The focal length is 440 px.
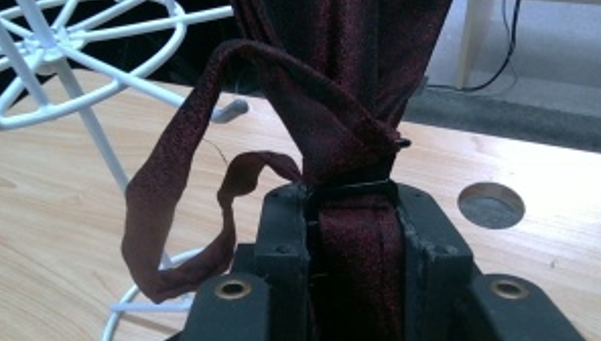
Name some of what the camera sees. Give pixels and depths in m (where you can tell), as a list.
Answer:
- dark red band (352, 108)
- rack (33, 47): 0.163 m

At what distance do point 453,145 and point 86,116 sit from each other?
309 mm

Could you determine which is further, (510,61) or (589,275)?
(510,61)

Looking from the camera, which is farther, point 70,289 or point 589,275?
point 70,289

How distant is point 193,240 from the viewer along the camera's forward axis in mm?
353

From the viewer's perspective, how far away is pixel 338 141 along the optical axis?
3.46 inches

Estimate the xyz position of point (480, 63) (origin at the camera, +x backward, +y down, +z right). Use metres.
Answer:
(-1.673, -0.401, 0.678)

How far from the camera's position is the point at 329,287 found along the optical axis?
3.51 inches

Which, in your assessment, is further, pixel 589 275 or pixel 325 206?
pixel 589 275

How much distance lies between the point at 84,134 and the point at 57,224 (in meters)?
0.13

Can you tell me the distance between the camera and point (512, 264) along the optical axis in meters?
0.30

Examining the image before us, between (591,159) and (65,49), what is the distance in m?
0.38

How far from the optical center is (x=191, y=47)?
163.5cm

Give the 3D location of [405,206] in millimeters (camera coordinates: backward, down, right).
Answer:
(-93, 8, 22)

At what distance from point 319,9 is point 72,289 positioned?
33.0cm

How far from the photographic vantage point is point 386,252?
85 millimetres

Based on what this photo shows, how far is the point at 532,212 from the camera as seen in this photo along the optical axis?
1.082ft

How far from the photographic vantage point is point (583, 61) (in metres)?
1.60
